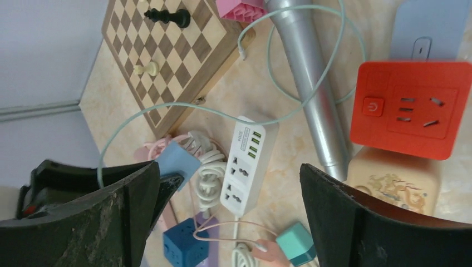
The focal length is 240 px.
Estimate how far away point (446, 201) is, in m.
0.221
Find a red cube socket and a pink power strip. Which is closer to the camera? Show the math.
Red cube socket: pixel (412, 94), depth ≈ 14.8 cm
Pink power strip: pixel (241, 10), depth ≈ 25.7 cm
Depths: 14.8 < 25.7
Closer: red cube socket
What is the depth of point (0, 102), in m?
0.665
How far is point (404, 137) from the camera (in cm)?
15.6
